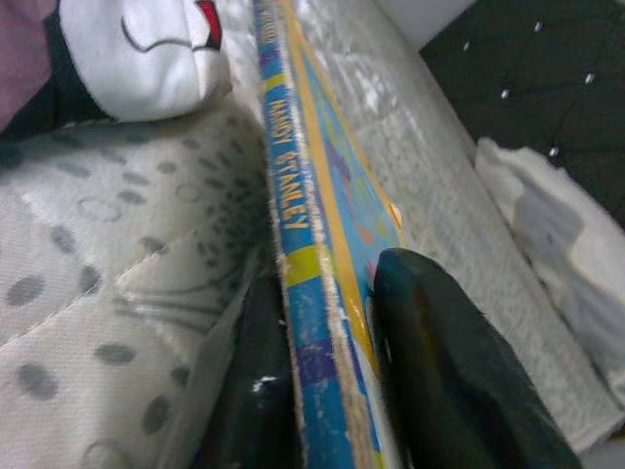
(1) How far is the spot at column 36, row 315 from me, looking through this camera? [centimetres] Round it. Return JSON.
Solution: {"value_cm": 8}
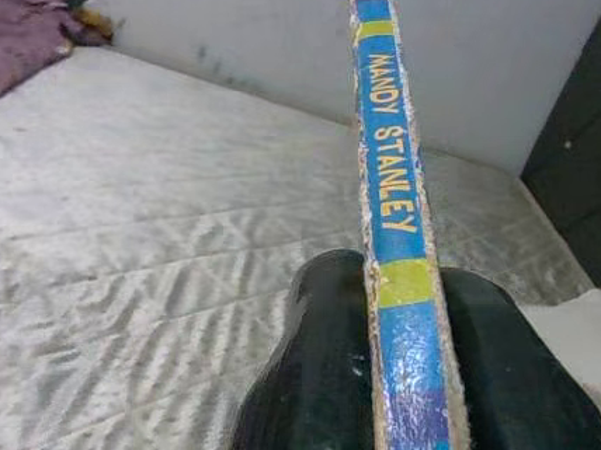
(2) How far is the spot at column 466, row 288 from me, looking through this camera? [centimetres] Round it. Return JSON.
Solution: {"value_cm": 8}
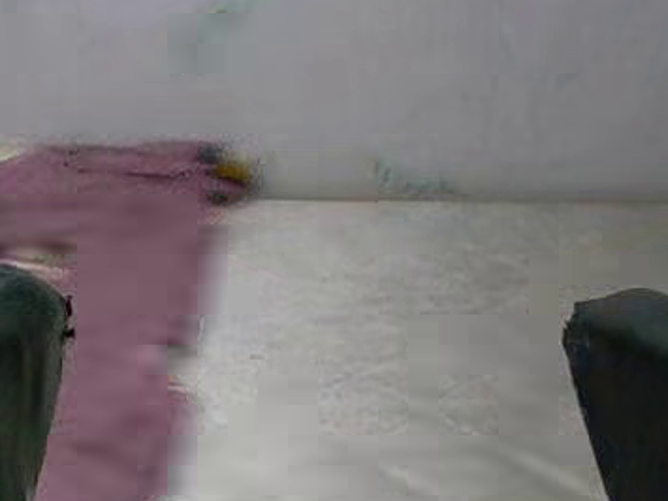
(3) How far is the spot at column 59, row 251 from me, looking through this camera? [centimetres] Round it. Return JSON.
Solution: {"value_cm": 105}
